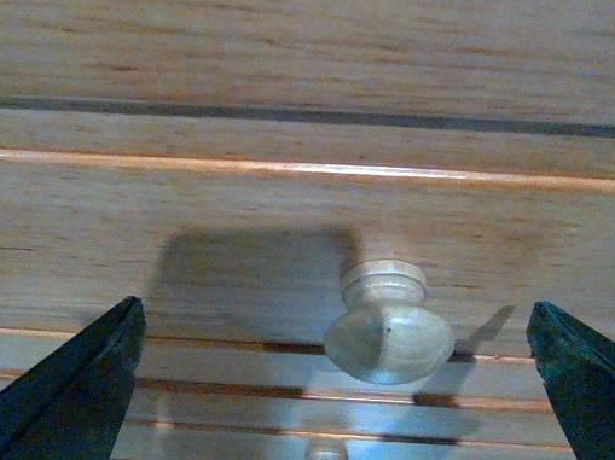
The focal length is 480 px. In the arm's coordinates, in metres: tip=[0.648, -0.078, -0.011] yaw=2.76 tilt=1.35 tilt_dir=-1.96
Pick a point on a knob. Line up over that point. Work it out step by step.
Knob: pixel (389, 337)
Spot straight below the gripper: (334, 318)
Error right in the picture ≈ 0.009 m
Error up in the picture ≈ -0.011 m
Picture right, in the arm's axes = (cos(yaw), sin(yaw)) = (cos(2.76), sin(2.76)) = (-0.928, 0.372)
Picture up, in the arm's axes = (-sin(yaw), cos(yaw)) = (-0.372, -0.928)
Move = error right × picture right + error up × picture up = 0.009 × (-0.928, 0.372) + (-0.011) × (-0.372, -0.928) = (-0.004, 0.014) m
Target = tip + move = (0.648, -0.078) + (-0.004, 0.014) = (0.644, -0.064) m
Distance to move = √((-0.004)² + 0.014²) = 0.015 m
Lined up already (within 0.02 m)? 0.015 < 0.02, so yes
